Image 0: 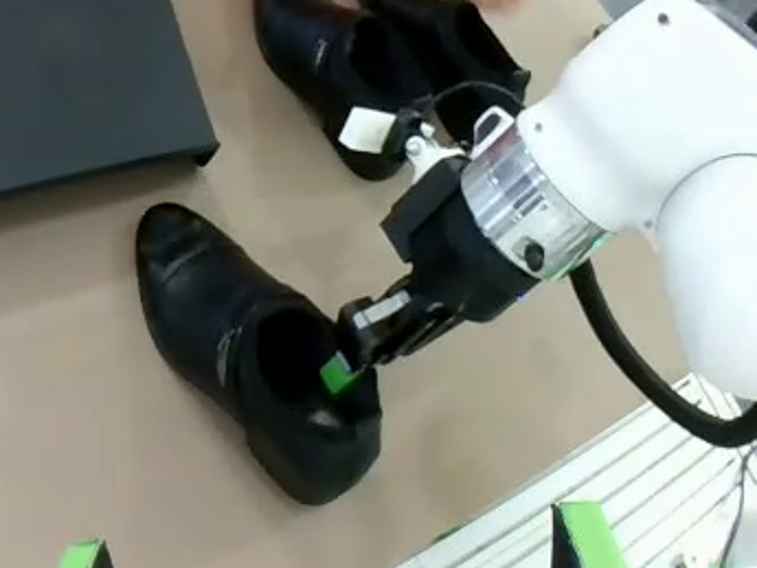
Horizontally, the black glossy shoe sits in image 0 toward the left.
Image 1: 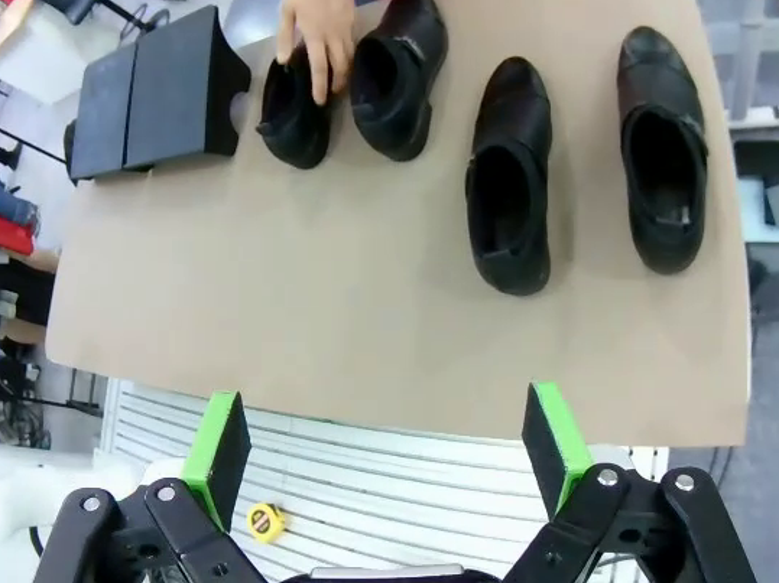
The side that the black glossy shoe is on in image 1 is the right.
